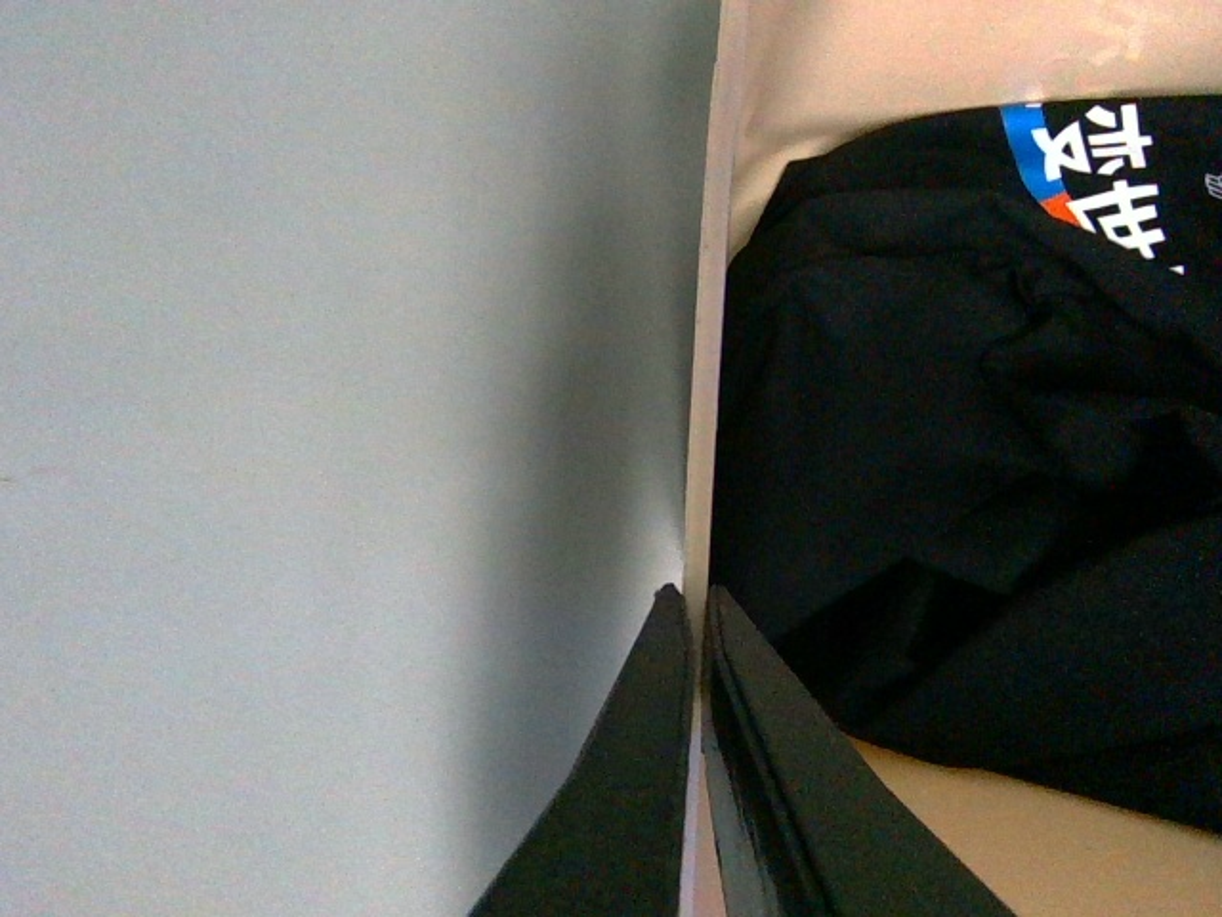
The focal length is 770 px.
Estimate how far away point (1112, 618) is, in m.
0.24
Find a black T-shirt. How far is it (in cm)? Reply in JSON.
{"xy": [955, 440], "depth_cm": 25.5}
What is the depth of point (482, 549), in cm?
31.6
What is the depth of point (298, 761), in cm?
30.8
